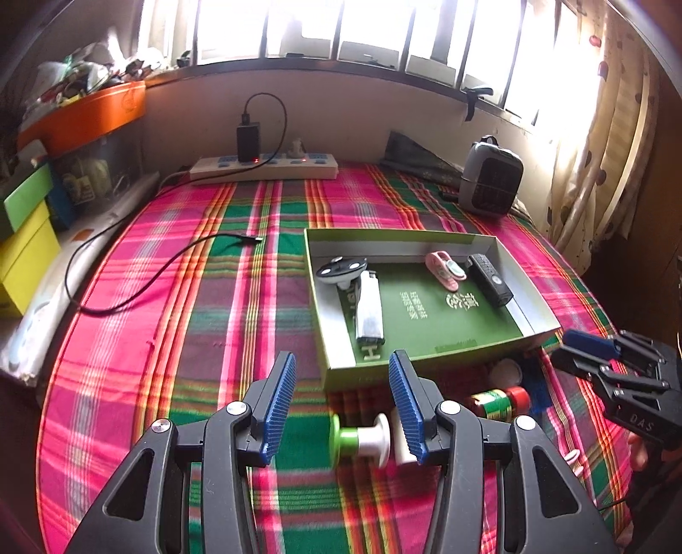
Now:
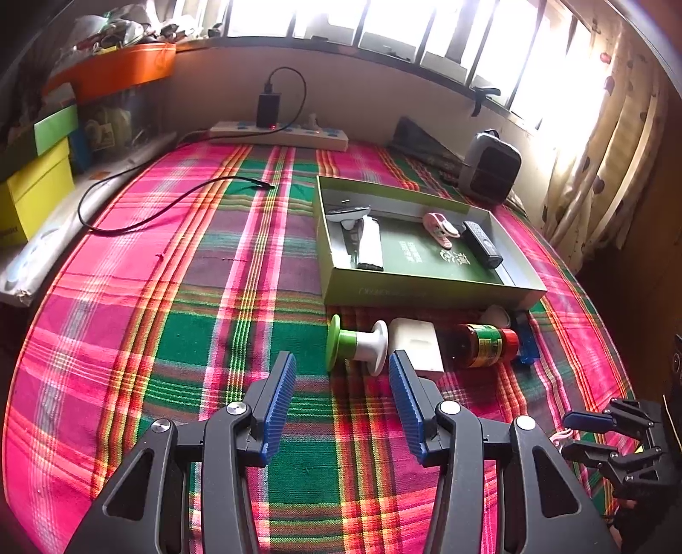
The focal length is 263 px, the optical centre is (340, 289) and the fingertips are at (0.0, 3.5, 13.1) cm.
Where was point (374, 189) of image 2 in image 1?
[369, 234]
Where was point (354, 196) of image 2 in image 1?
[348, 245]
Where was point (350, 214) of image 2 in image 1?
[345, 275]
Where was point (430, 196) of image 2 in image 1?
[431, 232]
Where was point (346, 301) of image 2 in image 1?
[347, 386]
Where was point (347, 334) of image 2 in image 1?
[348, 434]
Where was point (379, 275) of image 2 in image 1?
[379, 365]
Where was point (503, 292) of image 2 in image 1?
[514, 345]
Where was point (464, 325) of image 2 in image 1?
[471, 398]
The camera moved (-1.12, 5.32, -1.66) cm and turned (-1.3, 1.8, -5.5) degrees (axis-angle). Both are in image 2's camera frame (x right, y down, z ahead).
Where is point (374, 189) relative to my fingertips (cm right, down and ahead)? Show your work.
Same point in image 1: (369, 234)
Lens distortion: too large to triangulate
Depth by eye ≈ 27.7 cm
Right of the camera ≈ 3.8 cm
Down from the camera ≈ -11.2 cm
Offset = (right, down, depth) - fingertips = (3.8, -11.2, 27.7) - (0.0, 3.5, 13.1) = (3.8, -14.7, 14.6) cm
If I closed now, would that point be between the fingertips? no
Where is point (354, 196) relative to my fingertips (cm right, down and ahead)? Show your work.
Same point in image 1: (348, 245)
Lens distortion: too large to triangulate
Depth by eye ≈ 27.8 cm
Right of the camera ≈ 1.5 cm
Down from the camera ≈ -10.3 cm
Offset = (right, down, depth) - fingertips = (1.5, -10.3, 27.8) - (0.0, 3.5, 13.1) = (1.5, -13.8, 14.7) cm
If I closed now, would that point be between the fingertips? no
